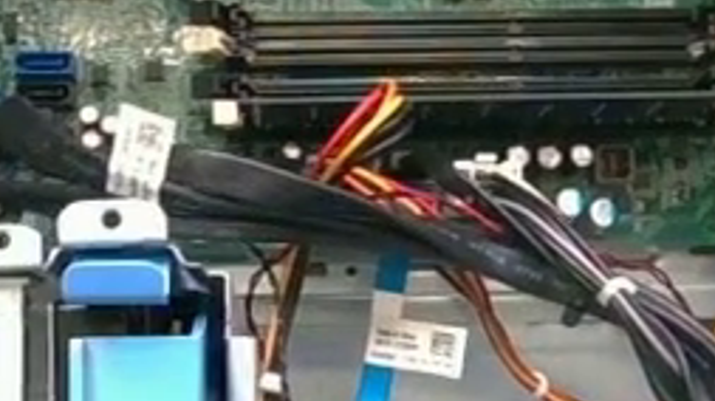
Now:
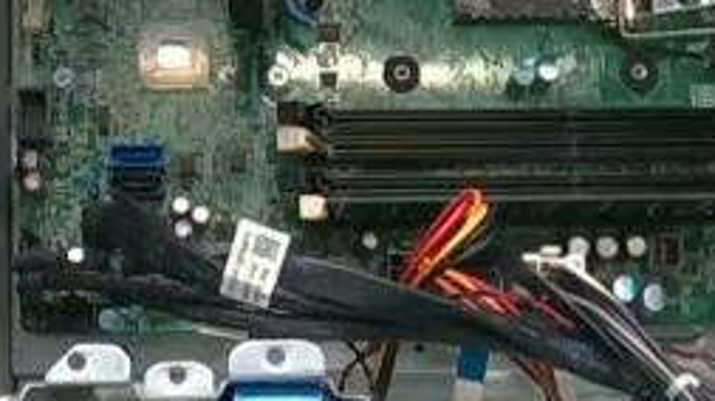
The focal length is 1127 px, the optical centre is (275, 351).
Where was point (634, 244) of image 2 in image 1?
[579, 153]
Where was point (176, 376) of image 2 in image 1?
[0, 242]
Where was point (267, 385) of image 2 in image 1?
[102, 252]
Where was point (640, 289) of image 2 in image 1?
[587, 203]
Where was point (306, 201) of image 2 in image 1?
[219, 106]
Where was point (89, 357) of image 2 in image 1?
out of view
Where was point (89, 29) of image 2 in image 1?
out of view
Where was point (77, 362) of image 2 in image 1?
out of view
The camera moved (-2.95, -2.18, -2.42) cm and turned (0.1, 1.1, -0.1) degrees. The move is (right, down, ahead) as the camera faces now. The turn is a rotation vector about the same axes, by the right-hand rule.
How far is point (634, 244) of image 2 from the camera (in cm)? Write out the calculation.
Same point in image 1: (579, 153)
Lens distortion: small
With the camera's turn undone = (579, 153) rotated by (-0.1, -1.1, 0.1) degrees = (556, 157)
Parallax in y = 157 - 244 = -87 px
Pixels from centre = 157 - 351 = -194 px
Depth = (focal length * move down - pixels from centre * move ahead) / parallax = (1127 * (-2.18) - (-194) * (-2.42)) / (-87) = (-2456.86 - 469.48) / (-87) = -2926.34 / (-87) = 33.6 cm
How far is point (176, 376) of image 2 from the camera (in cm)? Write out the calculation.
Same point in image 1: (0, 242)
Lens distortion: small
With the camera's turn undone = (0, 242) rotated by (-0.1, -1.1, 0.1) degrees = (-23, 243)
Parallax in x = -23 - 176 = -199 px
Pixels from centre = -23 - 275 = -298 px
Depth = (focal length * move right - pixels from centre * move ahead) / parallax = (1127 * (-2.95) - (-298) * (-2.42)) / (-199) = (-3324.65 - 721.16) / (-199) = -4045.81 / (-199) = 20.3 cm
